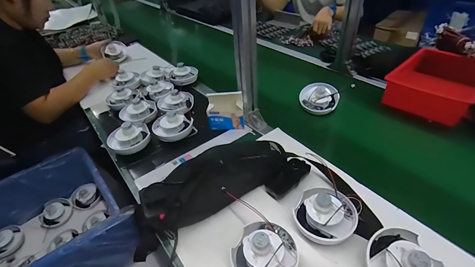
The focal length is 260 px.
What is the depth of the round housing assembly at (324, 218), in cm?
46.8
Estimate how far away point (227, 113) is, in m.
0.71
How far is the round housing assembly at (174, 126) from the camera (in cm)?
73.4
